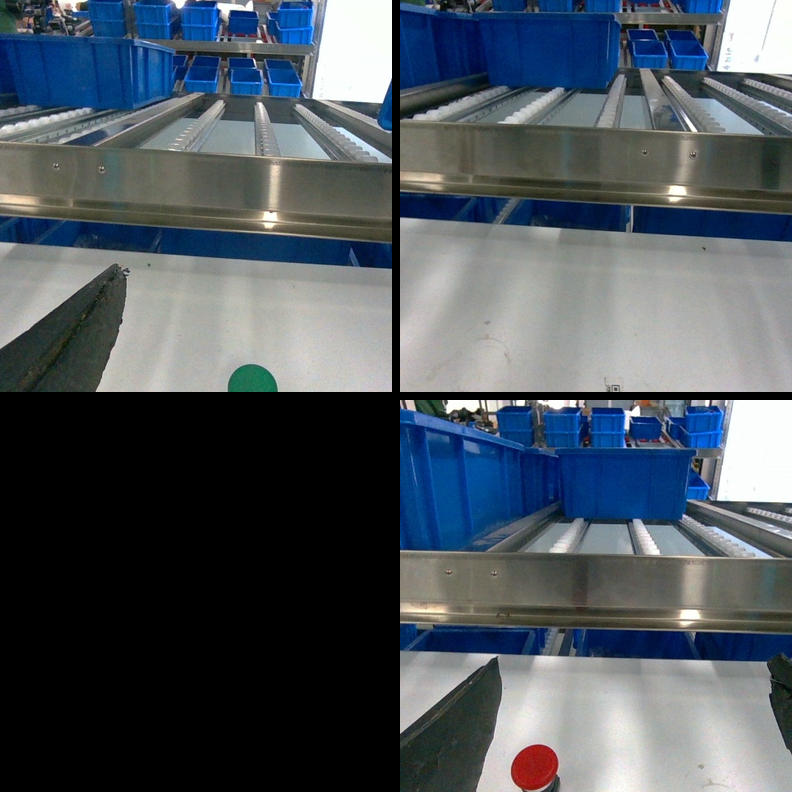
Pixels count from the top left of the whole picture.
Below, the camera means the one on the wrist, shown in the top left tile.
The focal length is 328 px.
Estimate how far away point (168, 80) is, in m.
1.156
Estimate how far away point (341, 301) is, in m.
0.420
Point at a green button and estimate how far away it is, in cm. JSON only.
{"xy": [253, 380], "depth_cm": 24.7}
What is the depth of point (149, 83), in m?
0.951
